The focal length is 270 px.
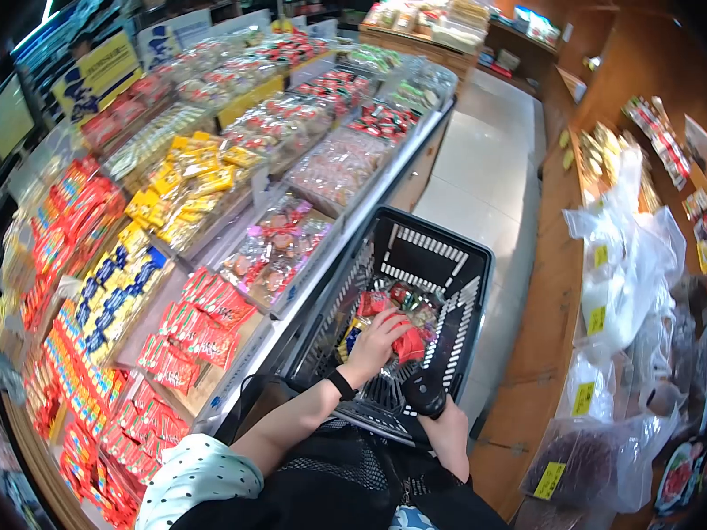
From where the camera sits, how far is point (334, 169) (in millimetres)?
717

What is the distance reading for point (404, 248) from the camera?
0.721 meters

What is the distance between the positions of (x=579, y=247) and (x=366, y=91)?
1.169 m

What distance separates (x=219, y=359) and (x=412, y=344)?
383 millimetres

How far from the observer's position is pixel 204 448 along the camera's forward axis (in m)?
0.182

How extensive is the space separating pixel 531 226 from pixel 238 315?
2.137 m

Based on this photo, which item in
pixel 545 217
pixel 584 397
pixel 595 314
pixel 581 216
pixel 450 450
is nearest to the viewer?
pixel 450 450

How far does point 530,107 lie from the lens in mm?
3165

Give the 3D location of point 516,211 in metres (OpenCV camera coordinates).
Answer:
(1.327, -0.441, 1.903)

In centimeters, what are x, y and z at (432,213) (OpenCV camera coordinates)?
(50.8, -33.0, 166.8)

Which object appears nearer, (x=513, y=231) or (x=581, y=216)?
(x=581, y=216)

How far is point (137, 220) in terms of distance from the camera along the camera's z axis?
1.499 feet

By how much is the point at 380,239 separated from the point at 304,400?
1.518 ft

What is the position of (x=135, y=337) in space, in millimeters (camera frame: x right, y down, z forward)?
(-460, 150, 420)

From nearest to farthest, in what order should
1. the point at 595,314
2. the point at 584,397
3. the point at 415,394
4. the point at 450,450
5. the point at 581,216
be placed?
1. the point at 450,450
2. the point at 415,394
3. the point at 584,397
4. the point at 595,314
5. the point at 581,216

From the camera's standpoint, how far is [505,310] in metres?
1.457

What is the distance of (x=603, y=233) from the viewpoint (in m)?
0.745

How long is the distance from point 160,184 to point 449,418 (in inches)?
27.55

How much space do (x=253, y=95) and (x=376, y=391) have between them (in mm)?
917

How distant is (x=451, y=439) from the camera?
312mm

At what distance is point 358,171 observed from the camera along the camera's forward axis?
0.732m

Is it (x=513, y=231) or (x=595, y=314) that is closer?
(x=595, y=314)
